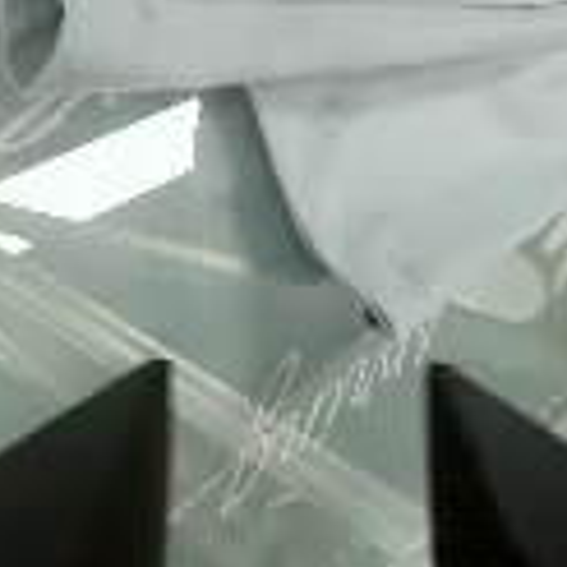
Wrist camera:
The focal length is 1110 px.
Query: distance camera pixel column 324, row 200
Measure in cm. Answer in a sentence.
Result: Its depth is about 26.3 cm.
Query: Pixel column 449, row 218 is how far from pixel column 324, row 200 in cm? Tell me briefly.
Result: Approximately 5.3 cm.
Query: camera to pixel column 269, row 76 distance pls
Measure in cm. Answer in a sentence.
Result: It's about 22.9 cm away.
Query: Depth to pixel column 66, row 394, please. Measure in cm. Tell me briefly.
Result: Roughly 21.9 cm.
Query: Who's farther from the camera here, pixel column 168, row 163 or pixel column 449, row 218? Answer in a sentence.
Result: It would be pixel column 449, row 218.
